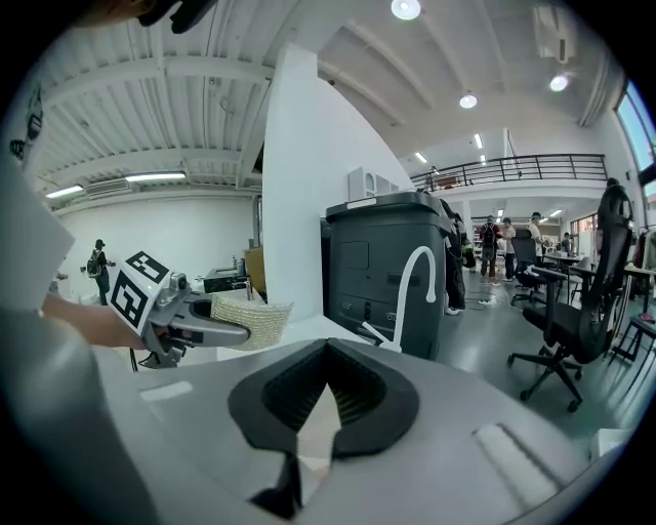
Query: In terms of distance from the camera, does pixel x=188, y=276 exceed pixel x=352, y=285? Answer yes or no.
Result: Yes
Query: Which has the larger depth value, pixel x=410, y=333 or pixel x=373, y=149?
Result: pixel x=373, y=149
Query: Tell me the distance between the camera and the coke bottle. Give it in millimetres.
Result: Not found
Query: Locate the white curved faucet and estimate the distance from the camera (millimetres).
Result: x=401, y=297, 295 mm
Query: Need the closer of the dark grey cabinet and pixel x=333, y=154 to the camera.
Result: dark grey cabinet
